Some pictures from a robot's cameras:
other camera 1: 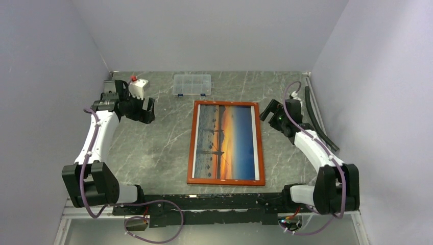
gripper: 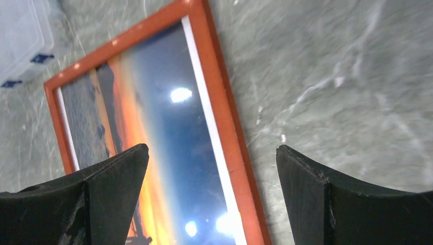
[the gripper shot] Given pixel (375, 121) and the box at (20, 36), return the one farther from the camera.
box at (20, 36)
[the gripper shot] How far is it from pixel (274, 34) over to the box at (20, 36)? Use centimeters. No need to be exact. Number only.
41
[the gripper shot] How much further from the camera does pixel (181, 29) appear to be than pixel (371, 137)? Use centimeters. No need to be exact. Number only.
7
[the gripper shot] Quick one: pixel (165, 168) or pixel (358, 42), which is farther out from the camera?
pixel (165, 168)
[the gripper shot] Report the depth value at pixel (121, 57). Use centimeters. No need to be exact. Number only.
32
